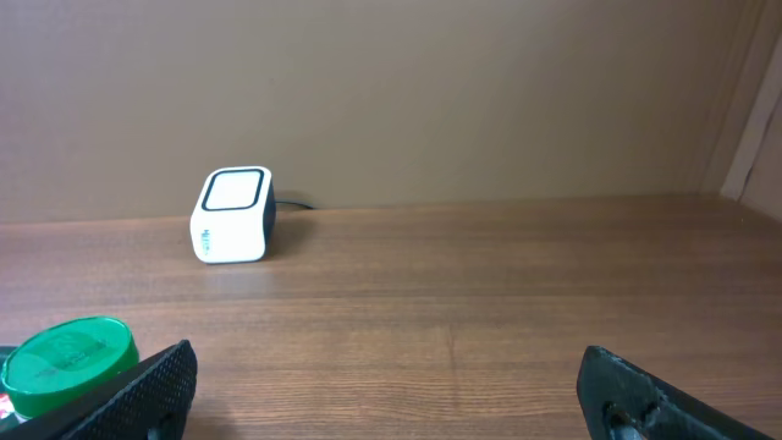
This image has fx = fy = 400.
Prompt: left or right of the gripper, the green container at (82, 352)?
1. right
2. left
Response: 2

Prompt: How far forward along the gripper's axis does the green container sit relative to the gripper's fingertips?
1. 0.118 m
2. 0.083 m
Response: 1

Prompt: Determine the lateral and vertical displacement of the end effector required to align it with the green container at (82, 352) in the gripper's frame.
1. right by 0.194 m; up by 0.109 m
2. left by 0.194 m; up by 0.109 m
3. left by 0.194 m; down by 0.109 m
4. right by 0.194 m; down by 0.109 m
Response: 3

